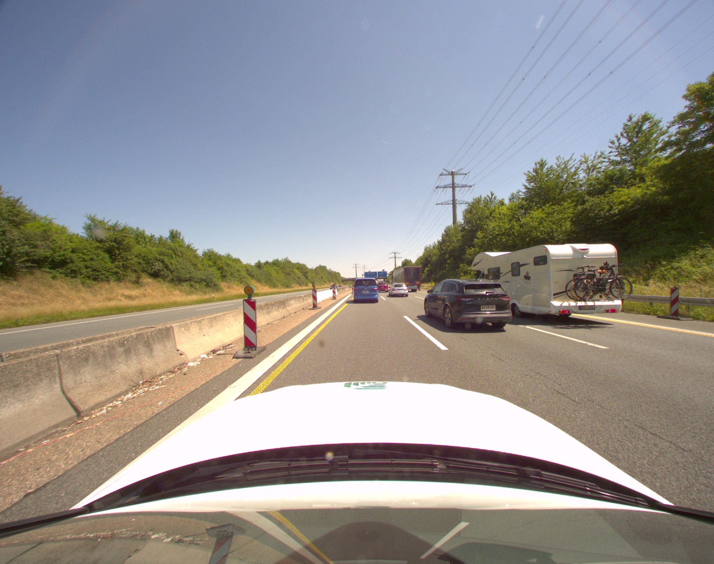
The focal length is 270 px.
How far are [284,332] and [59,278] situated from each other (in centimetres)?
3022

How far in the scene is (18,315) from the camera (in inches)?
640

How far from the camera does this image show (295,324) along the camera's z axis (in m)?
9.84

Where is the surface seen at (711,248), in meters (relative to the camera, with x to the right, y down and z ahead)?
(17.95, -1.60, 13.71)

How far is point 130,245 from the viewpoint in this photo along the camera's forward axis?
105 ft

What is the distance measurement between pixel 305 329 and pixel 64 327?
15078 millimetres

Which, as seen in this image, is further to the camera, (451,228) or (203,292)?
(451,228)

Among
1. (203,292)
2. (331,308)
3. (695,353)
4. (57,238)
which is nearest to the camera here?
(695,353)

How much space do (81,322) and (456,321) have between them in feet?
72.1

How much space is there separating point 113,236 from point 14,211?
334 inches

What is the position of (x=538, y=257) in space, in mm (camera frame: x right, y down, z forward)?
(6384, -805, 9673)

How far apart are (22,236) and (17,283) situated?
3.93 metres

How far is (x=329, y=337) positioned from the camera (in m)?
7.49

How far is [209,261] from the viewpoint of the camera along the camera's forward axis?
167ft

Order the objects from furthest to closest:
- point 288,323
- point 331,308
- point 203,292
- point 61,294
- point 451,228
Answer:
point 451,228
point 203,292
point 61,294
point 331,308
point 288,323

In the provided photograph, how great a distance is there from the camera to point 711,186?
49.7ft

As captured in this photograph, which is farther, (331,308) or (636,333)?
(331,308)

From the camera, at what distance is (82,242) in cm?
2795

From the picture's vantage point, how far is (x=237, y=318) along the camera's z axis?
8023mm

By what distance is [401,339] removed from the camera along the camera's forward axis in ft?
23.3

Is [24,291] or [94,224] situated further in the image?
[94,224]

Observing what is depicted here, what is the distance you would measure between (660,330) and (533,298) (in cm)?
325

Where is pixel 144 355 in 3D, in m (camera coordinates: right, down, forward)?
(-3.53, 1.20, 4.33)
